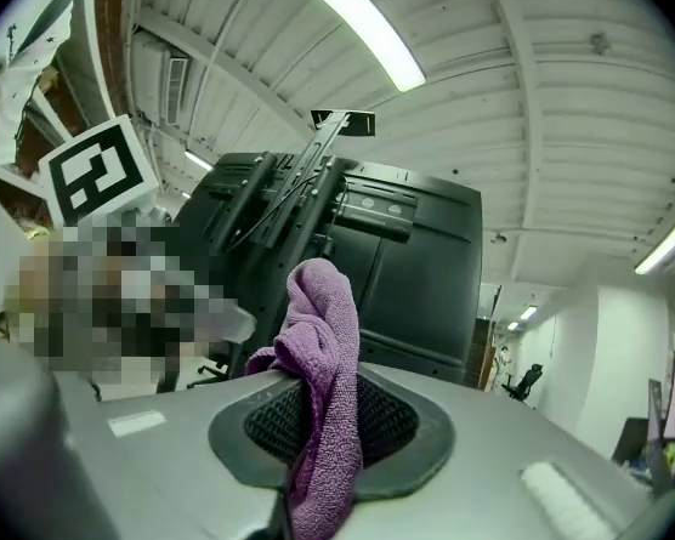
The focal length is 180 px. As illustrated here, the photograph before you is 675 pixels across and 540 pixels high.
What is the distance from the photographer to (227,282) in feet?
1.358

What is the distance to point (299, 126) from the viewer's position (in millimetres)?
1658

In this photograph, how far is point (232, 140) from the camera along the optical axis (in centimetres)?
217.3

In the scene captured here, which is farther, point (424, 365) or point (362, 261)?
point (362, 261)

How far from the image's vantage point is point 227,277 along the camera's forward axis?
16.45 inches

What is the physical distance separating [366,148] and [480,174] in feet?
4.130

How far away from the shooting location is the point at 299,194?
44.3 cm

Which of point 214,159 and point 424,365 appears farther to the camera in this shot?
point 214,159

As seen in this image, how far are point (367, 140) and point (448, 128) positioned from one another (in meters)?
0.823

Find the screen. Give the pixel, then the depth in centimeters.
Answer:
(395, 271), 44.6 centimeters

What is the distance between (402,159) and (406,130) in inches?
14.48

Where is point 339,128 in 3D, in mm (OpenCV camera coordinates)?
(7, -471, 519)

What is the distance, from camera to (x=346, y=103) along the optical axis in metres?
1.359

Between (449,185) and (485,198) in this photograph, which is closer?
(449,185)

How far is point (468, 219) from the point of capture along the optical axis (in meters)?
0.476

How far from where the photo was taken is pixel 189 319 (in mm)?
98

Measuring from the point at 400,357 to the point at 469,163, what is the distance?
205.2cm

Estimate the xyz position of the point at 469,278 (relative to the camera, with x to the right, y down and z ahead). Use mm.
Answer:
(340, 22, 417)
